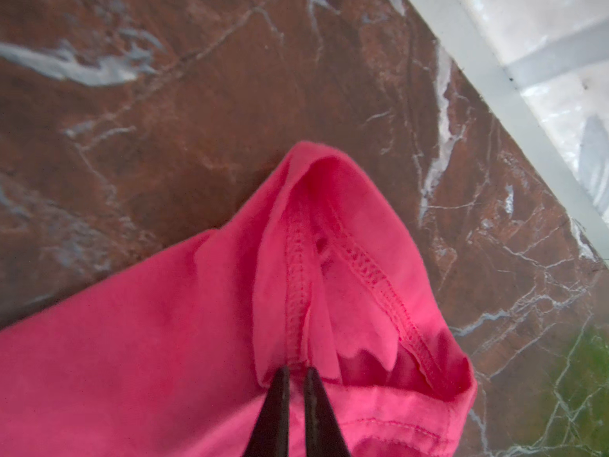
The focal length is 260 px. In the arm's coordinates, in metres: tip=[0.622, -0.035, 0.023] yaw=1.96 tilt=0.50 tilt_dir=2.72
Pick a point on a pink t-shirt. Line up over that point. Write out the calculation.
Pink t-shirt: at (127, 379)
Going straight down, the gripper lands at: (288, 374)
Gap right in the picture ≈ -0.052 m
Gap up in the picture ≈ 0.014 m
Picture right, in the arm's axes = (cos(yaw), sin(yaw)) = (cos(1.96), sin(1.96)) = (-0.379, 0.925)
Picture up, in the arm's axes = (-sin(yaw), cos(yaw)) = (-0.925, -0.379)
Move = gap right × picture right + gap up × picture up = -0.052 × (-0.379, 0.925) + 0.014 × (-0.925, -0.379) = (0.007, -0.053) m
New position = tip + move = (0.622, -0.035) + (0.007, -0.053) = (0.629, -0.088) m
Length of the move = √(0.007² + (-0.053)²) = 0.053 m
Lined up already (within 0.02 m)? 0.053 ≥ 0.02, so no
